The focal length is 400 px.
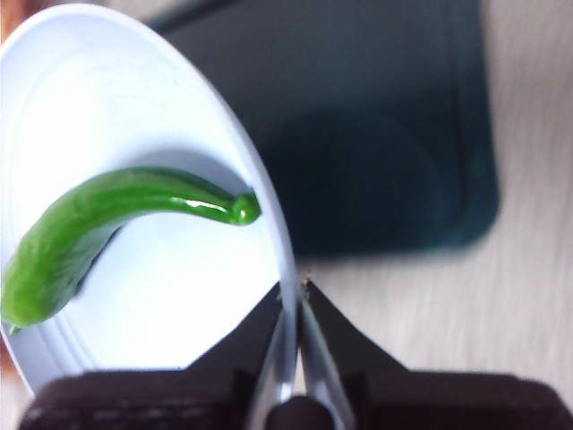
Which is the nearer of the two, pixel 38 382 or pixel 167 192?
pixel 167 192

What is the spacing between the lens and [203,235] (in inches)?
6.32

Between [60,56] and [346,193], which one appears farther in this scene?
[346,193]

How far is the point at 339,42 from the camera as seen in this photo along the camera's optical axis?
0.680 ft

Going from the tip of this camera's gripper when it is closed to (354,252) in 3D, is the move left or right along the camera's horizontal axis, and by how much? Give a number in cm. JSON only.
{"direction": "right", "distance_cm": 3.1}

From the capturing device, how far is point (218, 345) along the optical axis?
9.0 cm

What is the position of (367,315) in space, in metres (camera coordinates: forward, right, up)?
(0.212, 0.039, -0.054)

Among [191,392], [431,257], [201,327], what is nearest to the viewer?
[191,392]

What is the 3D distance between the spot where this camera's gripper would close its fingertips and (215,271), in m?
0.049

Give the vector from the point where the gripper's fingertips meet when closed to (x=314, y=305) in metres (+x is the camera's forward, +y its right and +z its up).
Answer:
(-0.014, 0.005, 0.005)

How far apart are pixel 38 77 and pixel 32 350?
135 millimetres

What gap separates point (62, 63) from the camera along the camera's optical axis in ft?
0.533

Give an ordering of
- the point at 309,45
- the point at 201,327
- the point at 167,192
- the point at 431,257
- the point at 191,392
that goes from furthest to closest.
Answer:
1. the point at 309,45
2. the point at 431,257
3. the point at 201,327
4. the point at 167,192
5. the point at 191,392

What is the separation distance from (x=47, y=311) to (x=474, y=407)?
191 mm

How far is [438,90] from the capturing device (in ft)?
0.603

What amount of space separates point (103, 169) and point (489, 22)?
0.586ft

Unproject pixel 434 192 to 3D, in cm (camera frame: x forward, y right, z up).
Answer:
(18.7, 6.5, 1.0)

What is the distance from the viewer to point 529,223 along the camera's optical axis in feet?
0.563

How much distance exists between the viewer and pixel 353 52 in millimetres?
204

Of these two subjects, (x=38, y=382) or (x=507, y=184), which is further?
(x=38, y=382)

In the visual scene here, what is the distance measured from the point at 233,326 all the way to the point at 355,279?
8.1 cm

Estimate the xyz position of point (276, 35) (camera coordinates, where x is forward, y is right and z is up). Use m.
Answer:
(0.226, -0.010, 0.100)

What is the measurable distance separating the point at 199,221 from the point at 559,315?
0.153m

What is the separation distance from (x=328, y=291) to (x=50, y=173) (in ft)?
0.496

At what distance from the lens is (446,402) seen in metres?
0.053

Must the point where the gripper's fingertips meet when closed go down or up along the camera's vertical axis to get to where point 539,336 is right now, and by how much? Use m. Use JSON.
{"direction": "down", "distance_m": 0.022}

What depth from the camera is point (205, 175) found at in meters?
0.149
